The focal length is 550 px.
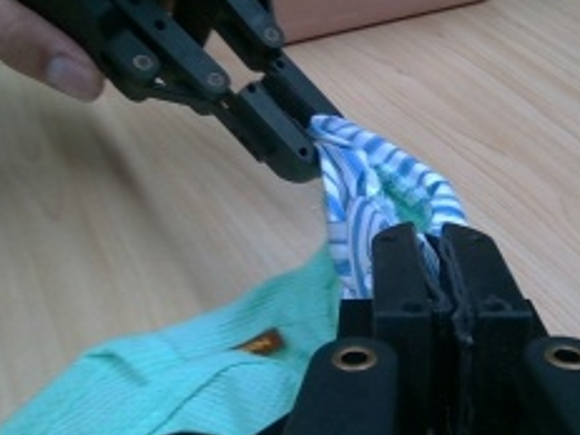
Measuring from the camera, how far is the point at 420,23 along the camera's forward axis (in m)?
0.424

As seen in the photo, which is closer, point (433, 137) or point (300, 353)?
point (300, 353)

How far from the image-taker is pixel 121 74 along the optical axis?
0.187 meters

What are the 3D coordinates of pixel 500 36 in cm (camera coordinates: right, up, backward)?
(16.6, 14.3, -41.1)

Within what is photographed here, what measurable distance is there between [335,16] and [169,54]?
0.783 feet

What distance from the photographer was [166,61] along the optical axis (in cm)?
18.8

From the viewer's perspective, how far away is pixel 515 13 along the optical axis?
0.442 metres

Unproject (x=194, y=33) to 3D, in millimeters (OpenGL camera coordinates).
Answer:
(-36, 71, -223)

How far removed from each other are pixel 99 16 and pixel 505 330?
15.6cm

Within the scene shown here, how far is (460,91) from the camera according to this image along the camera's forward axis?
35.3 centimetres

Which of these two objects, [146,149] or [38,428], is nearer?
[38,428]

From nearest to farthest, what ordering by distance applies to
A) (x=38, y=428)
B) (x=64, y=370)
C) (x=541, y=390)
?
(x=541, y=390), (x=38, y=428), (x=64, y=370)

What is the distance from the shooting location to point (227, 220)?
10.64 inches

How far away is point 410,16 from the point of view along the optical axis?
1.413 feet

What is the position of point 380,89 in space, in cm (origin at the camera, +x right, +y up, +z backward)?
(6.0, 8.4, -35.4)

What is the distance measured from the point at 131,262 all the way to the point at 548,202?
8.23 inches

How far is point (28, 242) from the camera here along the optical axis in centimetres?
26.2

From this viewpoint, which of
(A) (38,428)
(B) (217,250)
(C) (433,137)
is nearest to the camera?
(A) (38,428)

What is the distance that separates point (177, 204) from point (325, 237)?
7.4 cm

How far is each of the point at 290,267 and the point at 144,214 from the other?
76 millimetres

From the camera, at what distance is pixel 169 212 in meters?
0.274

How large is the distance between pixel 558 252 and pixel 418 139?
0.107 meters

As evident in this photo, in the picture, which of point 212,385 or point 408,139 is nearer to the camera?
point 212,385
